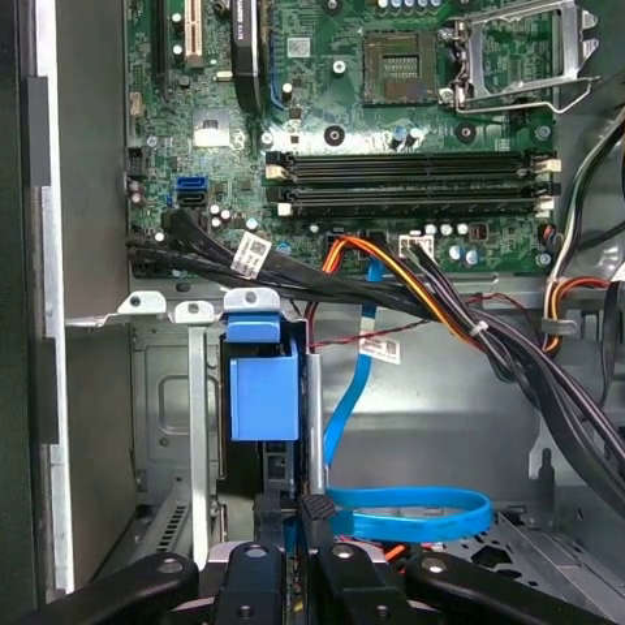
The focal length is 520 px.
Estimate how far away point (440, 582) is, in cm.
10.3
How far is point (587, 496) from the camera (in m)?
0.276
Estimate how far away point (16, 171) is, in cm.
14.6
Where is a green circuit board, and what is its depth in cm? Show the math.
Position in the image: (192, 130)
Edge pixels: (128, 136), (554, 136)
Span in pixels = 554 - 128 = 426 px
Actual span ≈ 24.6 cm
Distance from the camera = focal length × actual span / span in pixels = 520 × 24.6 / 426 = 30.0 cm
